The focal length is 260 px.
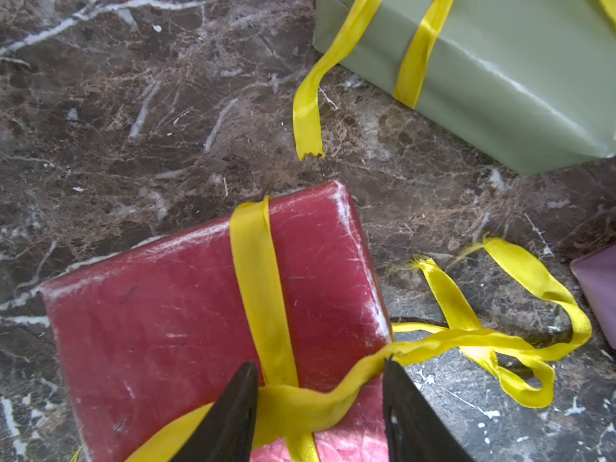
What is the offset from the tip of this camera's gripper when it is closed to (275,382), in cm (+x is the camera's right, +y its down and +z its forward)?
(-1.7, 0.5, 0.6)

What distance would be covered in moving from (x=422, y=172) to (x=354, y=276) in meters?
0.113

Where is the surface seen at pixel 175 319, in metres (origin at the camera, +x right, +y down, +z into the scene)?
(-0.052, 0.033, 0.105)

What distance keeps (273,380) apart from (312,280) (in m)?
0.039

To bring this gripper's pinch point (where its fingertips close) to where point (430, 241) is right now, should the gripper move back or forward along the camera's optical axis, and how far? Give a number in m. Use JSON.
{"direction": "forward", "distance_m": 0.083}

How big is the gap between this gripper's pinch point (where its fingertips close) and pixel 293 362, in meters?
0.012

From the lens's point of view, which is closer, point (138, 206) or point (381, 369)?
point (381, 369)

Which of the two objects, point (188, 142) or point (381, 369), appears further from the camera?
point (188, 142)

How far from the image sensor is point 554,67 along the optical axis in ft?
0.380

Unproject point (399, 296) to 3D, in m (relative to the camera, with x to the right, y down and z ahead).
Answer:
(0.064, 0.042, 0.177)

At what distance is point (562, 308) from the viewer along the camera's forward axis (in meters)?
0.173

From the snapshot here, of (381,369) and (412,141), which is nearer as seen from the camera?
(381,369)

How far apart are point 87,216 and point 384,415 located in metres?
0.217

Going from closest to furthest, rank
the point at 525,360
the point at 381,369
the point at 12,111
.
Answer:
the point at 381,369 < the point at 525,360 < the point at 12,111

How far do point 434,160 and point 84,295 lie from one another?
0.673 feet

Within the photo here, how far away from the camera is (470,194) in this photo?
17.8 centimetres

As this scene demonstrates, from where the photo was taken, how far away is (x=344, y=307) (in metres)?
0.103

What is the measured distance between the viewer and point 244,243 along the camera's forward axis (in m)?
0.104

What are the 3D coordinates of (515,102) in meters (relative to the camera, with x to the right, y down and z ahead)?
(0.101, -0.059, 0.122)

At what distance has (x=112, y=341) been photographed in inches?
4.15

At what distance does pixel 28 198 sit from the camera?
0.189m

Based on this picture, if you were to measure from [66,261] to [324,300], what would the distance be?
19.3cm

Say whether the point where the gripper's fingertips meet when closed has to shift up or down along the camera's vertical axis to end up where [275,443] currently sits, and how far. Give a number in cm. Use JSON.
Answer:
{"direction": "down", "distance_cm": 2.7}

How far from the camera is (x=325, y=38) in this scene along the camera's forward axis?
0.166 metres

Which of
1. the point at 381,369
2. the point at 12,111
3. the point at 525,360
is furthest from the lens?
the point at 12,111

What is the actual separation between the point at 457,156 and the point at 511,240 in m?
0.067

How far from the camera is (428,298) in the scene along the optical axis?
176mm
